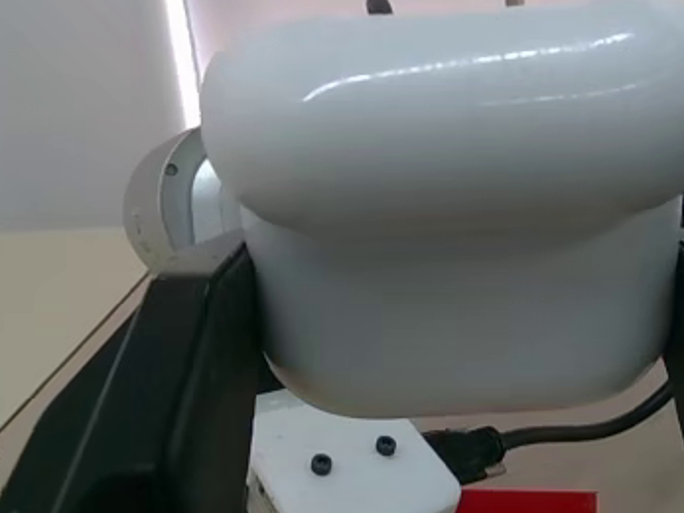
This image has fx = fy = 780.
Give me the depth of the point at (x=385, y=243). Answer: 8.4 cm
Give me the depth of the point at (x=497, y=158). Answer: 7.3 cm
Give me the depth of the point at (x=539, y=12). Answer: 7.7 cm
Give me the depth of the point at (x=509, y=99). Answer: 7.2 cm
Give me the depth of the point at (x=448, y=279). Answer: 8.6 cm
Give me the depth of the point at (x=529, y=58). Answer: 7.2 cm
